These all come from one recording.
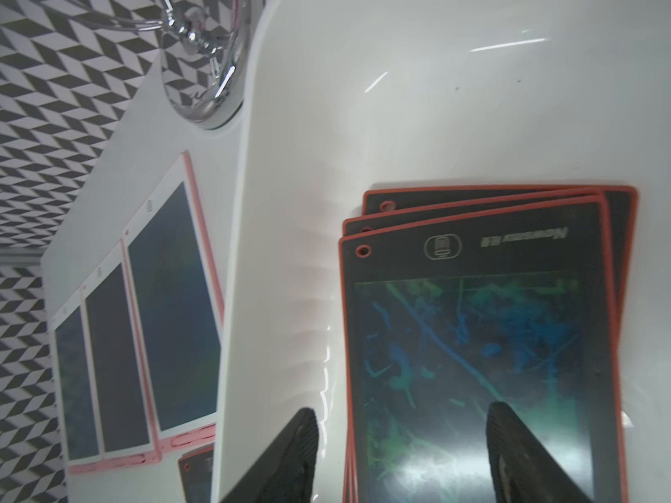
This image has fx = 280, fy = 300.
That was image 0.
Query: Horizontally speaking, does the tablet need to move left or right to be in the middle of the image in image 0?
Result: Left.
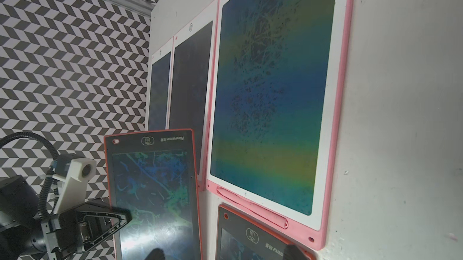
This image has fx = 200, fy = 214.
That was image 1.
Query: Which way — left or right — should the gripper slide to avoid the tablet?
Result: Right.
